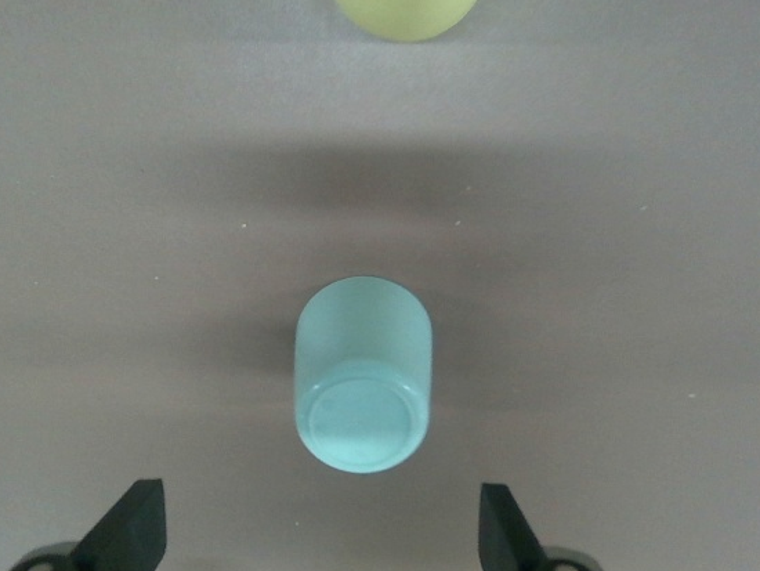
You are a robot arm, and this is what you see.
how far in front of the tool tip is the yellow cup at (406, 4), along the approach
Around 4.8 cm to go.
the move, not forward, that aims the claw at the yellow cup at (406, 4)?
I'd say 2.7 cm right and 16.3 cm up.
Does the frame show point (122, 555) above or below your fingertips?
Point (122, 555) appears below the fingertips in the frame.
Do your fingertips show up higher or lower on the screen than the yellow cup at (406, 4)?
In the frame, the fingertips appear lower than the yellow cup at (406, 4).
